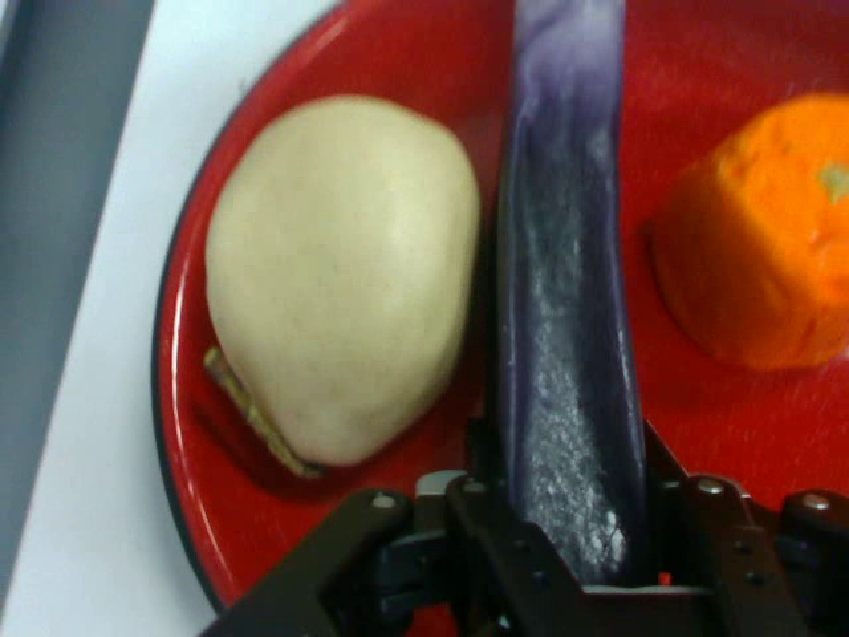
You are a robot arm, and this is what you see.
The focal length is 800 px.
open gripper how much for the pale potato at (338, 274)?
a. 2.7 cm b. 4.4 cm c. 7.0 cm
c. 7.0 cm
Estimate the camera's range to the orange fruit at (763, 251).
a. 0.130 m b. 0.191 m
b. 0.191 m
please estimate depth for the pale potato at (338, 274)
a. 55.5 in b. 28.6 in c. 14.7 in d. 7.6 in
d. 7.6 in
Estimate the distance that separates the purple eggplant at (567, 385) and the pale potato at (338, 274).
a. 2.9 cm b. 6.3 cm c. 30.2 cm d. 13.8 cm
b. 6.3 cm
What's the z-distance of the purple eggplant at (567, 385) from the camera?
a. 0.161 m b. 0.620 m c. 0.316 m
a. 0.161 m
